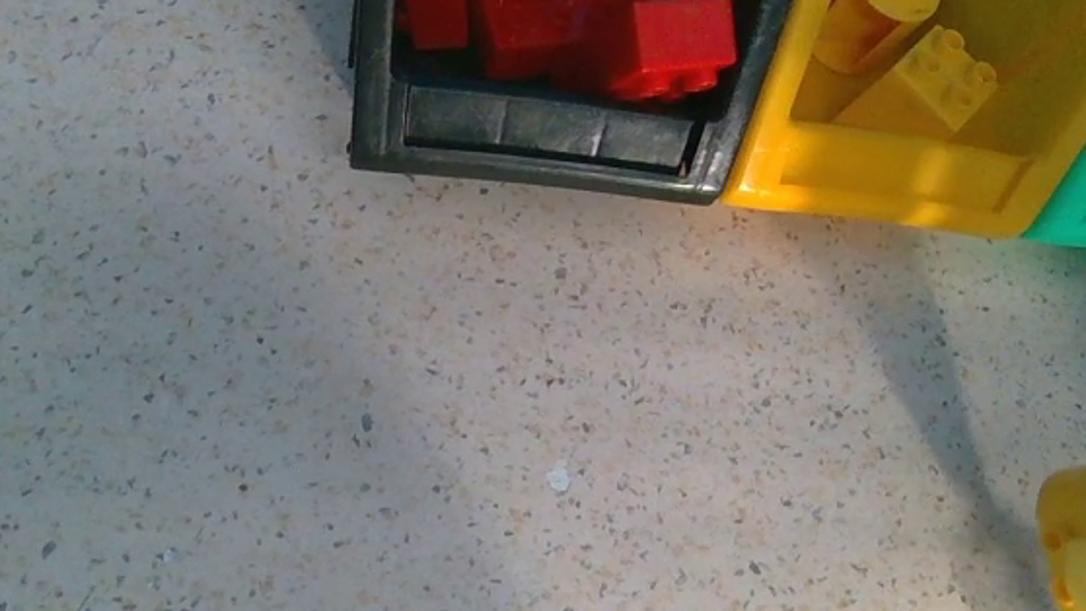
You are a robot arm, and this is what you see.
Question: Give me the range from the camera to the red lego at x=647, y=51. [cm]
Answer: Close to 21 centimetres.

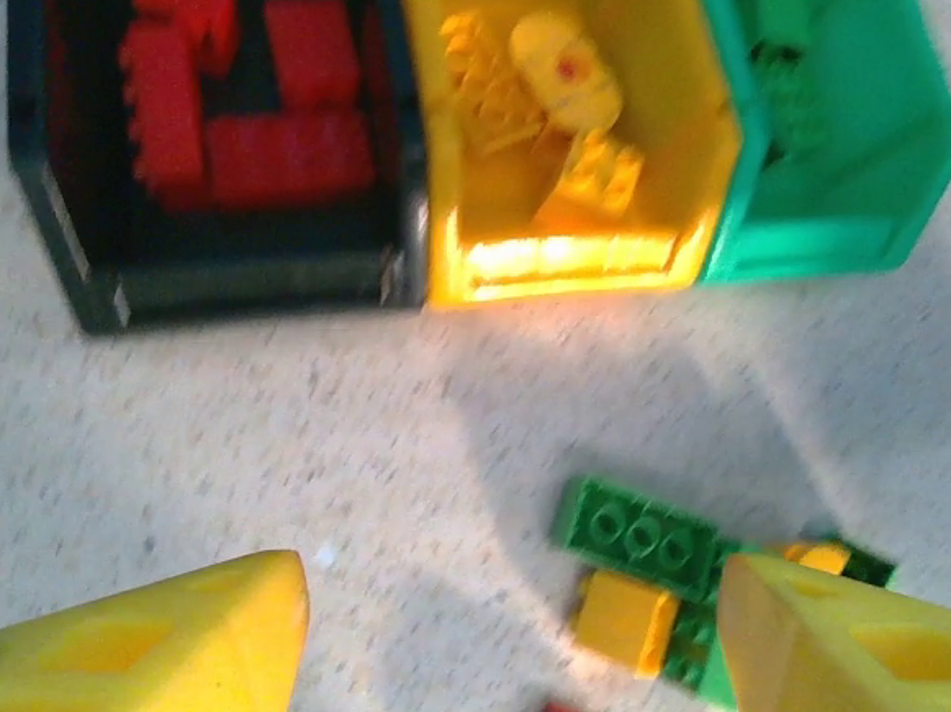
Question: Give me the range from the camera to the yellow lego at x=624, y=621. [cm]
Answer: Close to 25 centimetres.

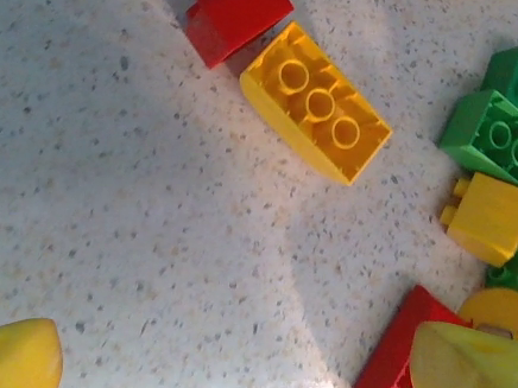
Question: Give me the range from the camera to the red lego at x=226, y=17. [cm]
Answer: Close to 17 centimetres.

